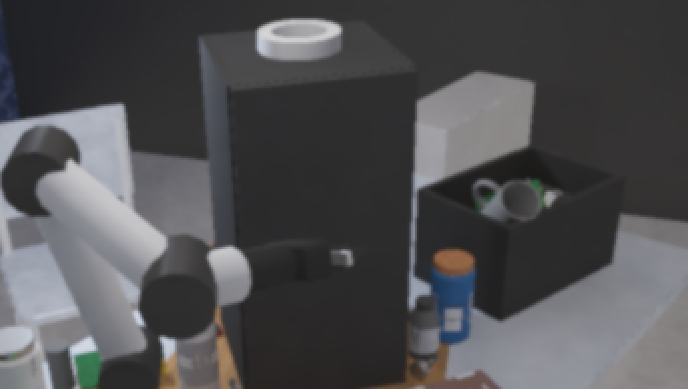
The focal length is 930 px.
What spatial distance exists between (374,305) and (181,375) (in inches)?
11.48

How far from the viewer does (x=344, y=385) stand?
53.08 inches

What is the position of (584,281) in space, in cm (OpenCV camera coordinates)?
(41.7, 15.3, 165.8)

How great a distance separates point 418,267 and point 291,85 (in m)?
0.61

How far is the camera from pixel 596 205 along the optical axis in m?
1.61

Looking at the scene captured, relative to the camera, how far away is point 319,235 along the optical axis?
4.050ft

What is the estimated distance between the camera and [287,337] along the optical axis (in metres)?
1.29

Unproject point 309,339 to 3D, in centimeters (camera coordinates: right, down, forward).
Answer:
(-4.7, 20.4, 129.8)

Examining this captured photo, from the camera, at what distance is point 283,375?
1312 mm

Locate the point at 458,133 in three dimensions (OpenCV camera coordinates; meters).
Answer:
(0.343, -0.183, 2.877)

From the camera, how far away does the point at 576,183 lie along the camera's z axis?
171.3cm

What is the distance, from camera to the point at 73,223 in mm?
978

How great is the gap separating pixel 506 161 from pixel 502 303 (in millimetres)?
312

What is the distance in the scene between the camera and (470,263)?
142.4 cm

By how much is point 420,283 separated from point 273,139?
1.912 feet

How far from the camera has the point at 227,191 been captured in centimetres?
123.7
